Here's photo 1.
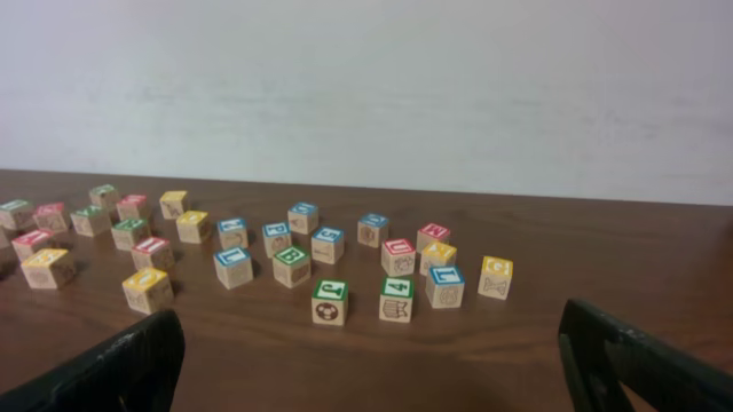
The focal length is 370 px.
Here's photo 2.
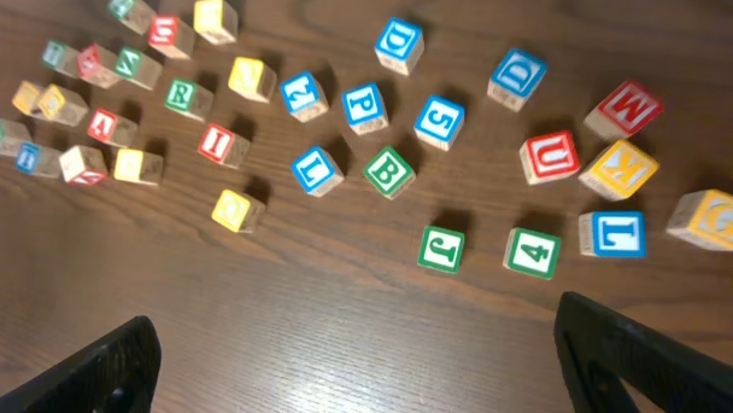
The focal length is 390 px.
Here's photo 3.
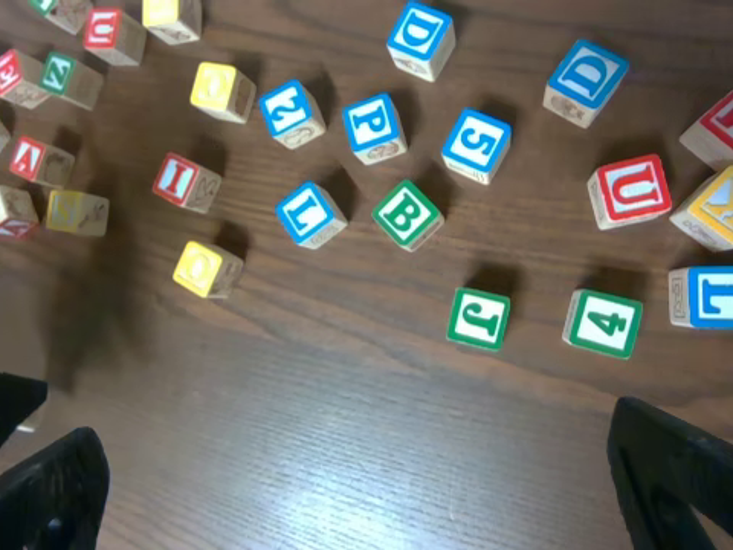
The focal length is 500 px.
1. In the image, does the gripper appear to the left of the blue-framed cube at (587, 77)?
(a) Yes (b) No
a
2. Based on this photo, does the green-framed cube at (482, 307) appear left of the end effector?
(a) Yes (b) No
b
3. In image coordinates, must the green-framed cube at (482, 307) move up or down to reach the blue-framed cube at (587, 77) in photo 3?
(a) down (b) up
b
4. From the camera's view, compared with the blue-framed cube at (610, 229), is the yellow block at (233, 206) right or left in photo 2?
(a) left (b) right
a
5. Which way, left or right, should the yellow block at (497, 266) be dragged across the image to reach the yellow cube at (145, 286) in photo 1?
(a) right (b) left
b
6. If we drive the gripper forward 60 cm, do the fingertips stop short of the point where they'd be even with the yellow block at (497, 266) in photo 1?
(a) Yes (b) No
b
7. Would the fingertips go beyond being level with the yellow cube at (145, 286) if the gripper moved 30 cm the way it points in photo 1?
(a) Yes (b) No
a
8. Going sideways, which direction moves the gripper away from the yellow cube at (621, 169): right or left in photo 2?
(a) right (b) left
b
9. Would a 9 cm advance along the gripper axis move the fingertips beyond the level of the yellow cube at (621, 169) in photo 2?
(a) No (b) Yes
a
